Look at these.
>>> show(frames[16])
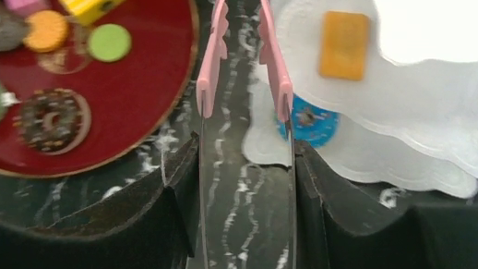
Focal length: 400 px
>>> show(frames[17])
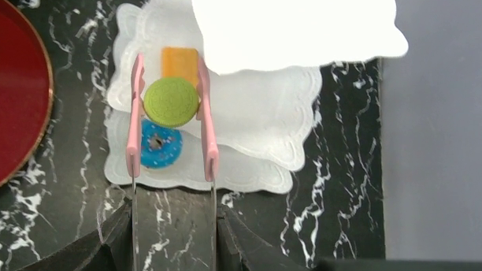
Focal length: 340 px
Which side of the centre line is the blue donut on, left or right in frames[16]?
Right.
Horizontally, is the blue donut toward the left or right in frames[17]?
Left.
